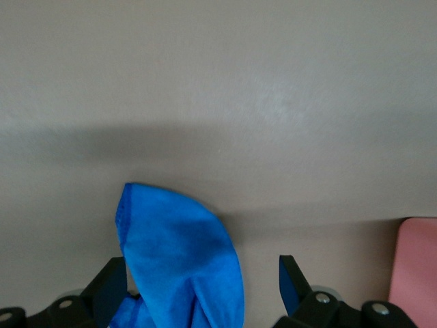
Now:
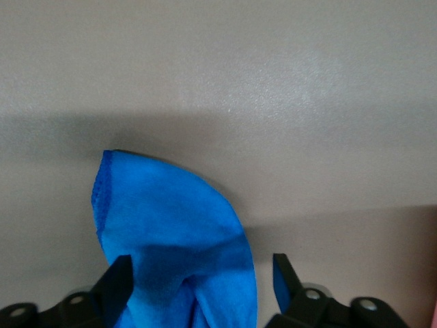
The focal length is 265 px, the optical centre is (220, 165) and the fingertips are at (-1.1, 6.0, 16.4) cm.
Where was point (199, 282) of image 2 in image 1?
[197, 282]
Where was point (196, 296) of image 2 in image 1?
[195, 293]
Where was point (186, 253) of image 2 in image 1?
[188, 260]
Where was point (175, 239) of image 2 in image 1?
[179, 249]
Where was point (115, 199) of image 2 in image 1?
[133, 220]
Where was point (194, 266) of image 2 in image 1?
[194, 270]
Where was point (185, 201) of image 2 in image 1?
[186, 220]
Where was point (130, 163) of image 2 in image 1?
[145, 193]
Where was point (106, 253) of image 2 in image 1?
[127, 260]
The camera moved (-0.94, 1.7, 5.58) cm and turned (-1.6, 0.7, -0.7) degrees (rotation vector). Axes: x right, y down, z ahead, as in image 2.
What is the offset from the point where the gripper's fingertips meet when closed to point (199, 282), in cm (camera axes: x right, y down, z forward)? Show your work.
Match in image 1: (197, 282)
Lens distortion: small, but the shift is too small to rely on once the turn is undone
Depth: about 16.1 cm
Right of the camera = (x - centre x) * depth / focal length = (199 - 220) * 16.1 / 265 = -1.3 cm
Down from the camera = (y - centre y) * depth / focal length = (282 - 165) * 16.1 / 265 = 7.1 cm
From the fingertips = (right, down, depth) - fingertips = (-1.3, 7.1, 16.1) - (-1.1, 6.0, 16.4) = (-0.2, 1.1, -0.3) cm
Would the fingertips close on that exact spot? maybe
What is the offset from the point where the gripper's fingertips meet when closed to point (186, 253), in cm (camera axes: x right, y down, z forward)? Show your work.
Match in image 1: (188, 260)
Lens distortion: small
Without the rotation = (188, 260) rotated by (1.6, -0.7, 0.7) degrees = (184, 251)
Shift in x = 184 - 186 = -2 px, too small to triangulate
Depth: about 15.9 cm
Right of the camera = (x - centre x) * depth / focal length = (186 - 220) * 15.9 / 265 = -2.0 cm
Down from the camera = (y - centre y) * depth / focal length = (253 - 165) * 15.9 / 265 = 5.3 cm
From the fingertips = (right, down, depth) - fingertips = (-2.0, 5.3, 15.9) - (-1.1, 6.0, 16.4) = (-0.9, -0.7, -0.5) cm
Would the fingertips close on that exact spot? yes
